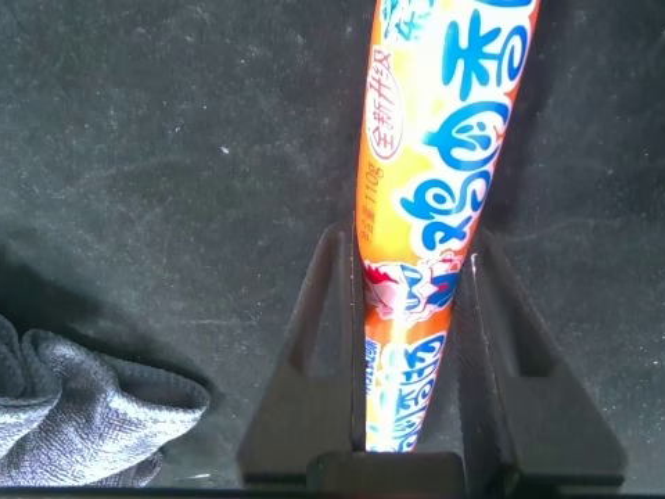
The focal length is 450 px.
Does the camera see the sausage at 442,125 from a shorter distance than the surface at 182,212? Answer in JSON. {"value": true}
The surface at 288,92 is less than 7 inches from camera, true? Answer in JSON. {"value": true}
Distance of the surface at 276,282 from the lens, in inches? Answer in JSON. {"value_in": 5.1}
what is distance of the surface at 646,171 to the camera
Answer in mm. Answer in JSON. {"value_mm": 91}
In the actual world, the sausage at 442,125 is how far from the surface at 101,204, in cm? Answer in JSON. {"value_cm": 9.1}
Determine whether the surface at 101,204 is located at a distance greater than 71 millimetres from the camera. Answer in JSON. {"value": true}
